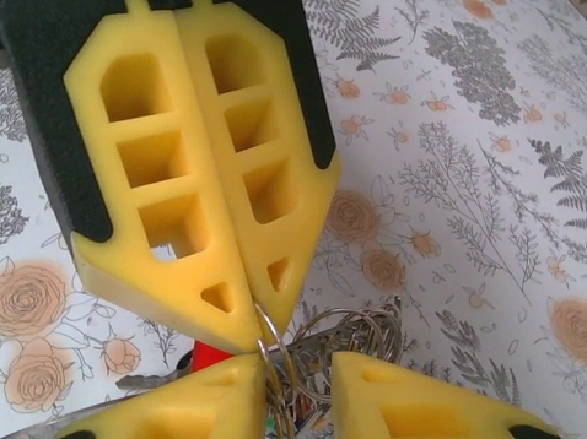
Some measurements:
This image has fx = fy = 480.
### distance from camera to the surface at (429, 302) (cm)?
It's roughly 30.5 cm from the lens.

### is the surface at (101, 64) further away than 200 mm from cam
no

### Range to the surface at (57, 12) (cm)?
Looks like 7.1 cm.

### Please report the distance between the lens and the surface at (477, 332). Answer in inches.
Somewhere near 11.9 in.

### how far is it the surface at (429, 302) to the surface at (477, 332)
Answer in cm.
It's about 3.5 cm.

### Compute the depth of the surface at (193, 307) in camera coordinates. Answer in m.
About 0.083 m from the camera.

